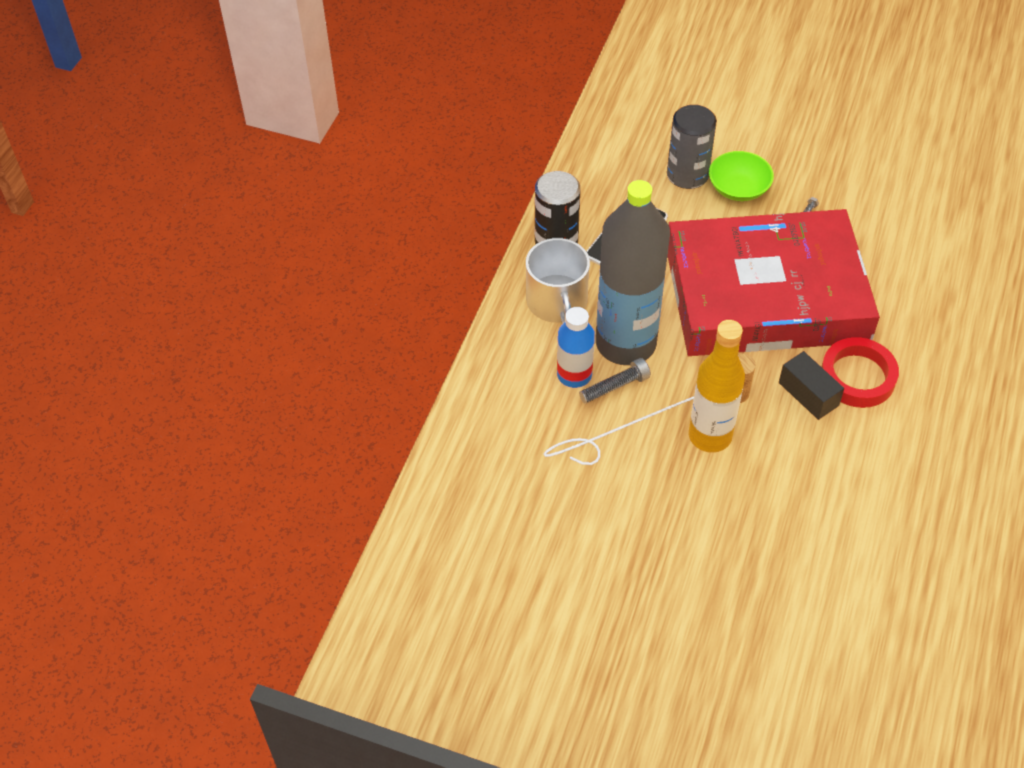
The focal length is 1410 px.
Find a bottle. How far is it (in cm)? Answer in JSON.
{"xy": [718, 392], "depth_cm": 179.6}
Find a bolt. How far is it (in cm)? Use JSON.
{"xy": [617, 381], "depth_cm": 195.1}
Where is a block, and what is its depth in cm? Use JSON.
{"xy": [811, 385], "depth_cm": 191.7}
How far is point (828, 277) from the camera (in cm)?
200.9
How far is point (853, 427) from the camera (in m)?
1.929
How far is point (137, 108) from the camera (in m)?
3.606
